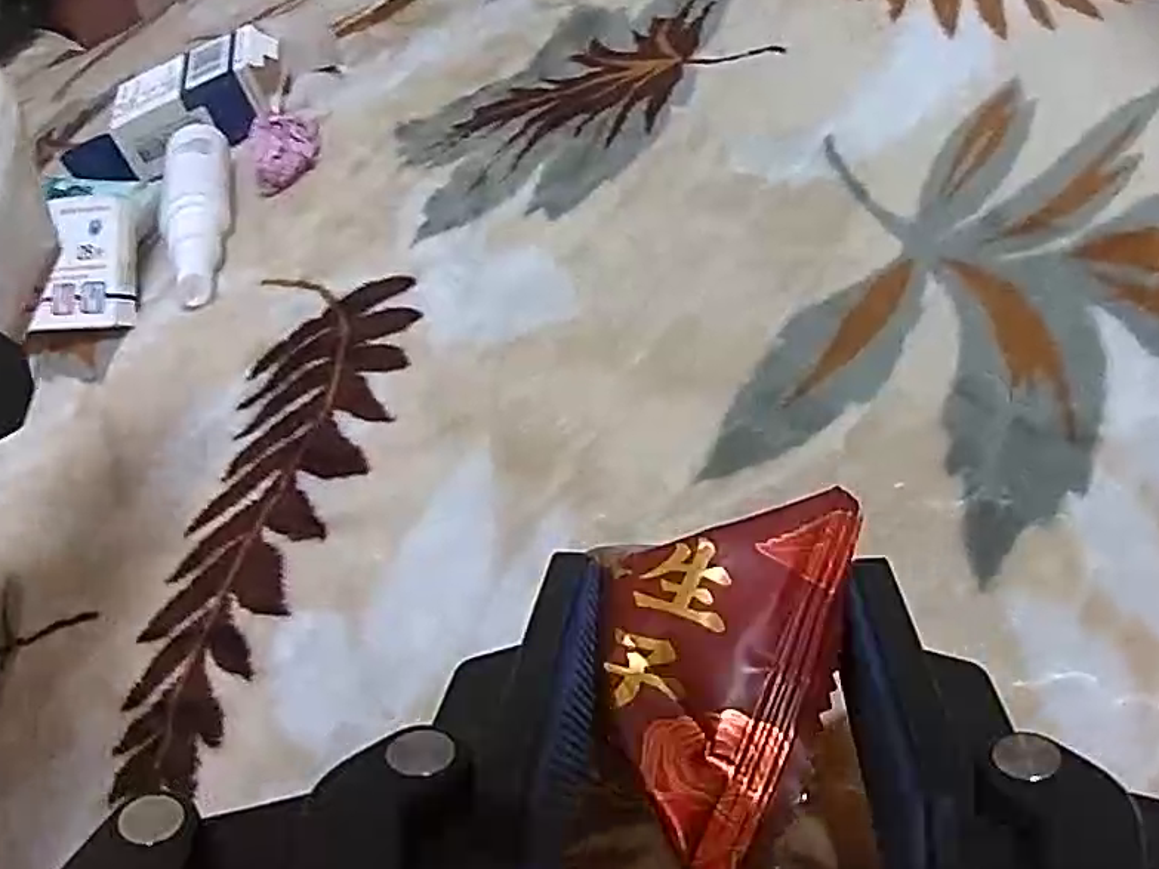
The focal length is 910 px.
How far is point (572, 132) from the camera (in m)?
0.309
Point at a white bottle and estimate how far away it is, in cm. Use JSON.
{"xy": [197, 188], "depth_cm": 30.2}
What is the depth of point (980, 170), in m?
0.250
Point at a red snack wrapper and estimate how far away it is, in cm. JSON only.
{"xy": [724, 629], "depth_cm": 10.5}
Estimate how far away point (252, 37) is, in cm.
35.2
